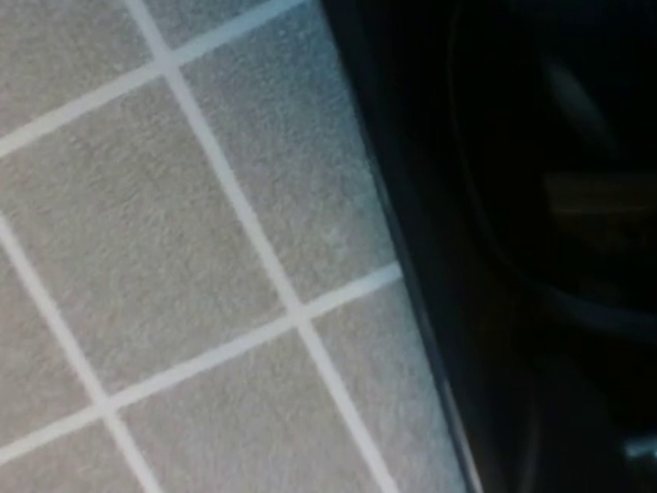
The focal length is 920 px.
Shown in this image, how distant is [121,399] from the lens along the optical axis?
17.0cm

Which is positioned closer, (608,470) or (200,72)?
(608,470)

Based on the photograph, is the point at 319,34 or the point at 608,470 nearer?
the point at 608,470

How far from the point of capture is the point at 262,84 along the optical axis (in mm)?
157

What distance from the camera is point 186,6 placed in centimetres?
15.5

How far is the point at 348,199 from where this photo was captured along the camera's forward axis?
159 mm

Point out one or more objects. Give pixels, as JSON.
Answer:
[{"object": "case wall", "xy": [378, 95]}, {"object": "dark lens", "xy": [607, 125]}]

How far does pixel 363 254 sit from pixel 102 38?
0.057 meters

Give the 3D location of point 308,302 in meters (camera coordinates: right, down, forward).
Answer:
(-0.004, 0.010, 0.163)

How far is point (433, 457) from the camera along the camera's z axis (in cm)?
16.7

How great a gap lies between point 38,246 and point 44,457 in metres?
0.040

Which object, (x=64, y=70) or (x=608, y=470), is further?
(x=64, y=70)

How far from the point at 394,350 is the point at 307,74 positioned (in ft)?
0.166

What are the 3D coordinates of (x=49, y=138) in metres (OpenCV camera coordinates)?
(-0.048, -0.019, 0.161)

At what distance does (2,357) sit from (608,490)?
11.9cm

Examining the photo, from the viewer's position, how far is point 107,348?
16.8cm

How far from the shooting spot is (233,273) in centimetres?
16.3

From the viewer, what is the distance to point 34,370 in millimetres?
170
